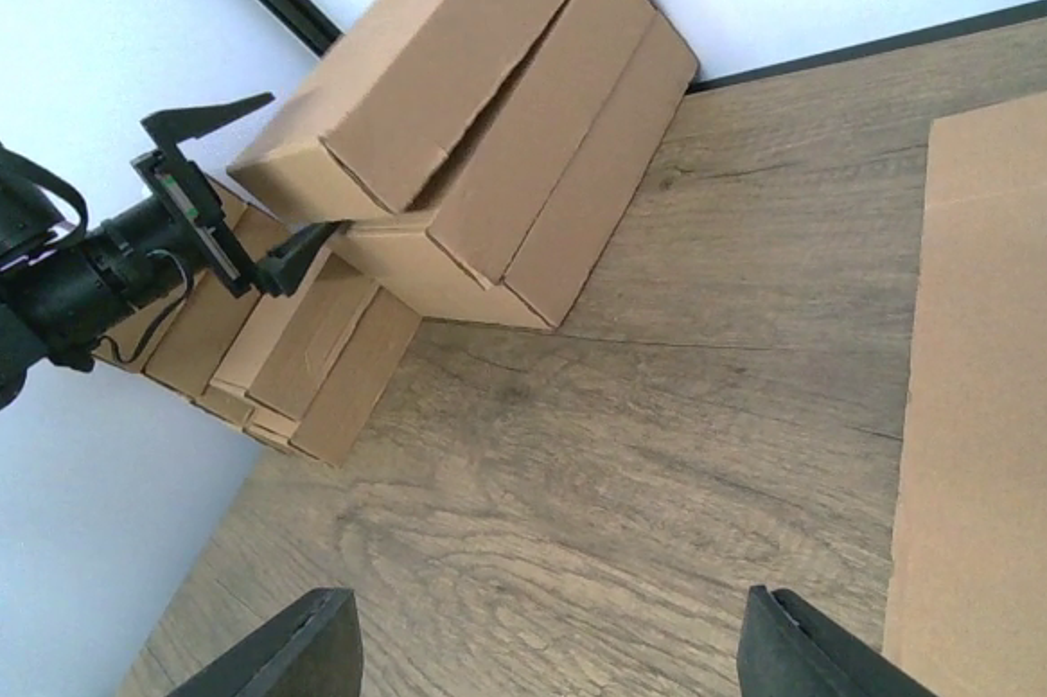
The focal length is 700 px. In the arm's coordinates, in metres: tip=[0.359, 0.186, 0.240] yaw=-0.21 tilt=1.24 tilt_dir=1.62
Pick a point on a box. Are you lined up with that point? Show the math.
Box: pixel (392, 97)
Going straight down, the gripper lands: below the image
Error right in the image ≈ -0.141 m
Error up in the image ≈ 0.366 m
Image right, in the arm's axes = (cos(yaw), sin(yaw)) = (cos(-0.21), sin(-0.21)) = (0.978, -0.208)
Image up, in the arm's axes = (-sin(yaw), cos(yaw)) = (0.208, 0.978)
Move = error right × image right + error up × image up = -0.141 × (0.978, -0.208) + 0.366 × (0.208, 0.978) = (-0.062, 0.387) m
Goal = tip + move = (0.359, 0.186) + (-0.062, 0.387) = (0.297, 0.573) m
Distance to move = √((-0.062)² + 0.387²) = 0.392 m
Lined up (within 0.02 m)? 0.392 ≥ 0.02, so no
